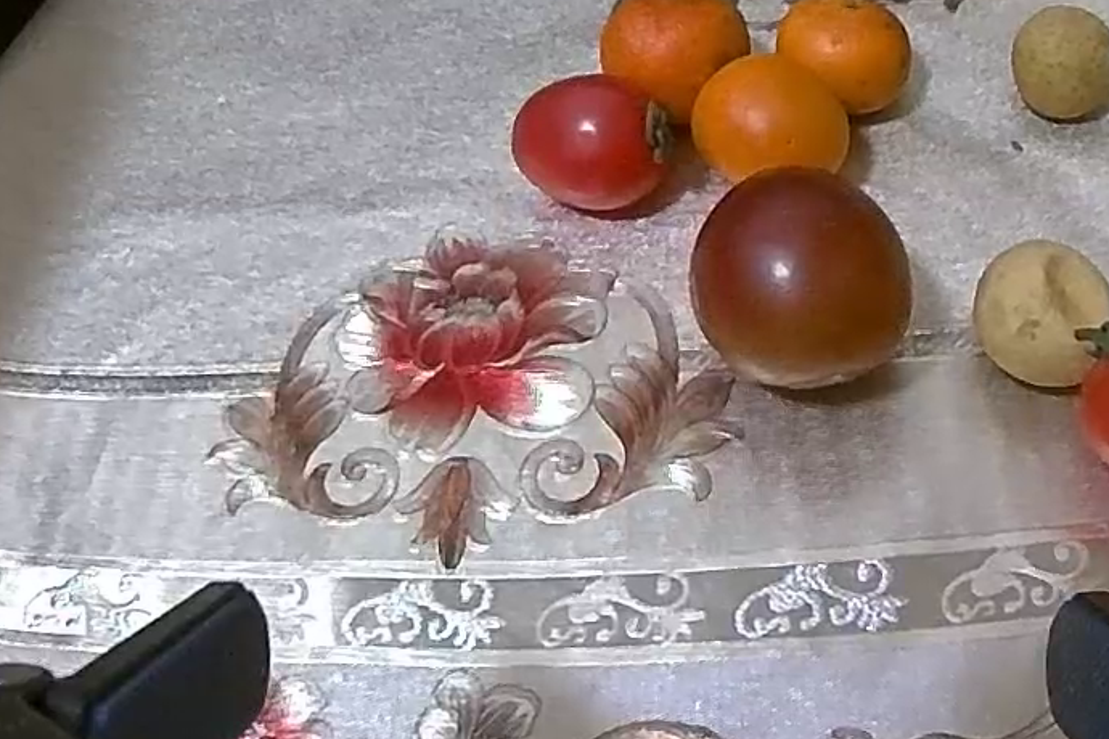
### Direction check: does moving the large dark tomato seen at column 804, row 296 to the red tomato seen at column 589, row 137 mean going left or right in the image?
left

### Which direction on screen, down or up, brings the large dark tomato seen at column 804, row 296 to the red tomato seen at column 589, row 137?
up

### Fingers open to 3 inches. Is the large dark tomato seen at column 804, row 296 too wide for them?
no

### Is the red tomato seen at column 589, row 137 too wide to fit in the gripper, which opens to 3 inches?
no

